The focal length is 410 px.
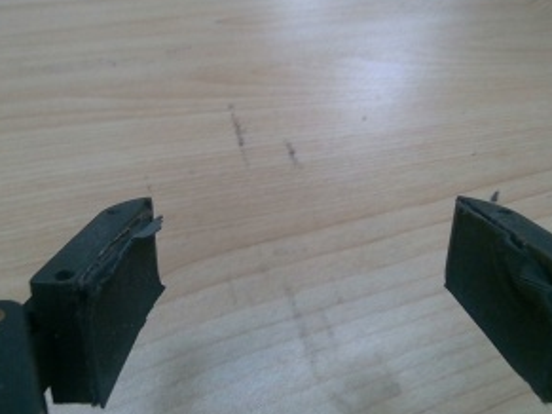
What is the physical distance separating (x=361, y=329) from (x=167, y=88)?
0.15 metres

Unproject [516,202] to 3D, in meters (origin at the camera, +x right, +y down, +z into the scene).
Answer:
(0.102, -0.002, 0.178)

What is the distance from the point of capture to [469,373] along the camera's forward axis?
0.13 m

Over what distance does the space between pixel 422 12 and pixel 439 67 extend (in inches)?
2.45

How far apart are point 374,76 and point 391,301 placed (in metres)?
0.13

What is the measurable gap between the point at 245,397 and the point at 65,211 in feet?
0.32

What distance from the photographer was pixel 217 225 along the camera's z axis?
0.16 metres

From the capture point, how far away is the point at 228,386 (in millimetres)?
125

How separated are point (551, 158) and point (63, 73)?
24.4 centimetres

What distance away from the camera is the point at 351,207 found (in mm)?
169

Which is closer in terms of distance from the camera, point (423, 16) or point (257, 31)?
point (257, 31)

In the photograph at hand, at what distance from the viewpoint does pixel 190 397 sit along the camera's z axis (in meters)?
0.12

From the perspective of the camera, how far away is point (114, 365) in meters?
0.08

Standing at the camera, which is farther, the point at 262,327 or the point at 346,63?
the point at 346,63

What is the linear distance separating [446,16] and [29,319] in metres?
0.29

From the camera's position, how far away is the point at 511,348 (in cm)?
8.0

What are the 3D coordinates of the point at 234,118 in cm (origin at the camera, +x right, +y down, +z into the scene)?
(-2.0, -4.2, 19.6)

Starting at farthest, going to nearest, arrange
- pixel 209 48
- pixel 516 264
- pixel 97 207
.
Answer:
pixel 209 48
pixel 97 207
pixel 516 264

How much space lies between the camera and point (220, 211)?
0.534 ft

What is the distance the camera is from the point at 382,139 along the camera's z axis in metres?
0.20

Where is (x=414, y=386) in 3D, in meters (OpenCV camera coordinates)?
(0.043, 0.055, 0.129)

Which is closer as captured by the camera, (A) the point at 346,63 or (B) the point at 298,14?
(A) the point at 346,63

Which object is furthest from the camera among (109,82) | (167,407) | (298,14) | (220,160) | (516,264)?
(298,14)
